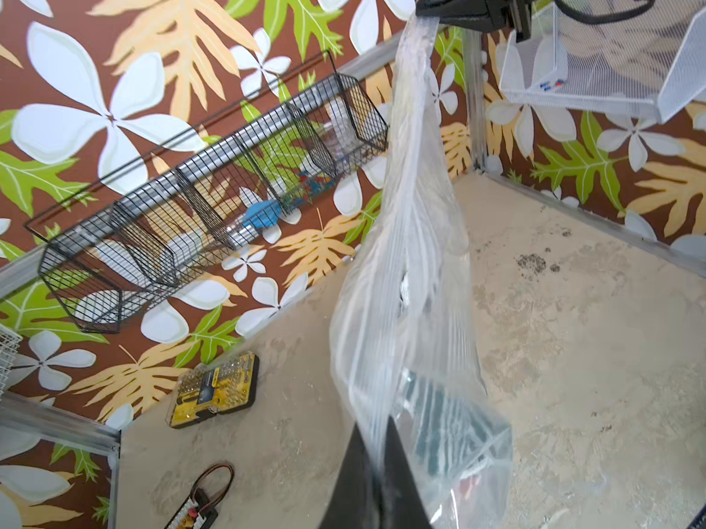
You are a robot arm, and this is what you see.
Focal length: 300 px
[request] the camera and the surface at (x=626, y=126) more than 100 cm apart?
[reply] no
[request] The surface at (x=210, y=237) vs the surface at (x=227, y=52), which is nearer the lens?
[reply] the surface at (x=227, y=52)
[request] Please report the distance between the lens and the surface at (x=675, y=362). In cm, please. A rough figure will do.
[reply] around 43 cm
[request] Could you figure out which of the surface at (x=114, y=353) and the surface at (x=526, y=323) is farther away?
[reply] the surface at (x=114, y=353)
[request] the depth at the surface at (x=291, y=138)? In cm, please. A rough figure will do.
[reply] around 62 cm
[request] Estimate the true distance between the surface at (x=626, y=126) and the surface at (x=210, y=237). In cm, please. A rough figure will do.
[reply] around 85 cm
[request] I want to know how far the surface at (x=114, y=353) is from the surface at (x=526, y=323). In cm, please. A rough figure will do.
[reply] around 85 cm
